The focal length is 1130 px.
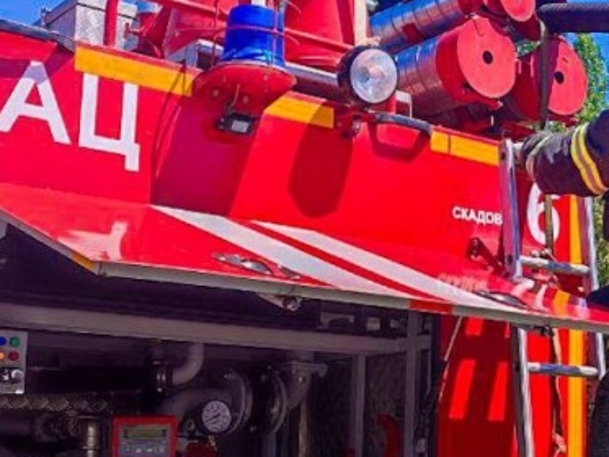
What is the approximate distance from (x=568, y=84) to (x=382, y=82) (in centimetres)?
105

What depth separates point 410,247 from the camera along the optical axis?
4110mm

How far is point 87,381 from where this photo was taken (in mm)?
4734

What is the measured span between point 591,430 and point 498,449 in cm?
49

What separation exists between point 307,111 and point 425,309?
1.27 metres

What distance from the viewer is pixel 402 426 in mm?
4499

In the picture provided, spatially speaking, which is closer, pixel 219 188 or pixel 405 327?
pixel 219 188

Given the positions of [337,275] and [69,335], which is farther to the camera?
[69,335]

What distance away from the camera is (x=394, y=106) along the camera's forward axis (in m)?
4.36

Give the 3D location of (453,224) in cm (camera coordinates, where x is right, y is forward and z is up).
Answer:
(56, 427, 2)

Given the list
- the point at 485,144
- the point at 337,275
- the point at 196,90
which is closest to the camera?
the point at 337,275

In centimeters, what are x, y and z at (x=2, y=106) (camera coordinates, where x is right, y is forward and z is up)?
(-87, 338, 35)

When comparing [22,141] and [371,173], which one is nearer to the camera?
[22,141]

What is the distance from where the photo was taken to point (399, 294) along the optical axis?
2.89 meters

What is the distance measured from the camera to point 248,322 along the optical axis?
13.9 ft

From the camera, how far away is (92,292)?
399 cm

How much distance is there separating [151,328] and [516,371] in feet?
4.34

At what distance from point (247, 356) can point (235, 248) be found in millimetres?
1805

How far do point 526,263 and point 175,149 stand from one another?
1.43 metres

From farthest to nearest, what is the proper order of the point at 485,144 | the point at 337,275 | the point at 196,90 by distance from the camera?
the point at 485,144
the point at 196,90
the point at 337,275

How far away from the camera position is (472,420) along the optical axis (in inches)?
163

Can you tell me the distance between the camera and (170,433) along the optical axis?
13.6 ft

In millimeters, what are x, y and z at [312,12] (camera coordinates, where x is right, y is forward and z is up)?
(39, 4998, 935)
